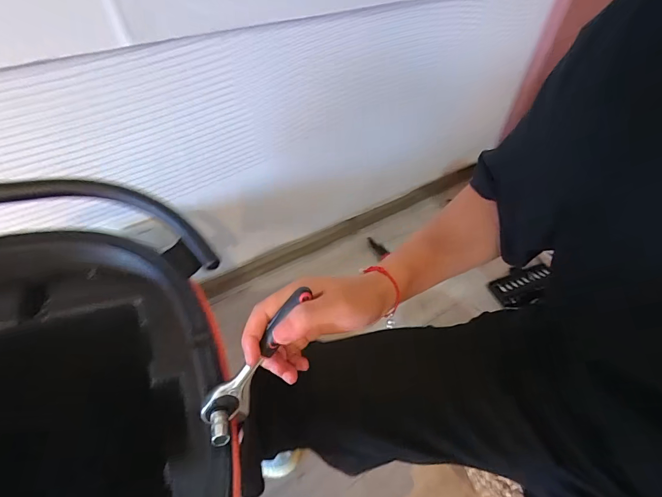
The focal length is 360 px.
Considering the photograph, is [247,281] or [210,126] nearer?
[210,126]

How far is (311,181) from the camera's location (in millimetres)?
1041

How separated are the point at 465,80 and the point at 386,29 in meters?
0.420

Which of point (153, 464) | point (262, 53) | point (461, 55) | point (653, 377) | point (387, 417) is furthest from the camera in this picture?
point (461, 55)

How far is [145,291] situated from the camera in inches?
14.30

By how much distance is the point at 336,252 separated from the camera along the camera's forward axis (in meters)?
1.243

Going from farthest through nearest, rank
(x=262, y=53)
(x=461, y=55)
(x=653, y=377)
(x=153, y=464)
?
(x=461, y=55) > (x=262, y=53) > (x=153, y=464) > (x=653, y=377)

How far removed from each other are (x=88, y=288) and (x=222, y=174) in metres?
0.528

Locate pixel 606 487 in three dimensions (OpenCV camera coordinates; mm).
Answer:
(256, 222, 338)

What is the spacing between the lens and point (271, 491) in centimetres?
76.1

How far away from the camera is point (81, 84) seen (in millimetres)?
583

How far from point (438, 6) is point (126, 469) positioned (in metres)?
1.128

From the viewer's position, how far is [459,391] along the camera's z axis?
41.5cm

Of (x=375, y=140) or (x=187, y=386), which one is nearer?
(x=187, y=386)

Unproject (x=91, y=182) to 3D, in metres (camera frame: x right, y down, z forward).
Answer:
(-0.253, -0.070, 0.385)

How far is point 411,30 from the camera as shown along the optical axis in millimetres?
881

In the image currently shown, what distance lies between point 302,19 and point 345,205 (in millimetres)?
583

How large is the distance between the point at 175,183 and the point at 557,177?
715mm

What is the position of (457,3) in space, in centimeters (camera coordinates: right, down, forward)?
(31.0, -60.0, 88.2)

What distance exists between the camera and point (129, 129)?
2.211 ft

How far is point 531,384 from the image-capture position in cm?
39.2

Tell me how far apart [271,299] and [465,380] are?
258 millimetres
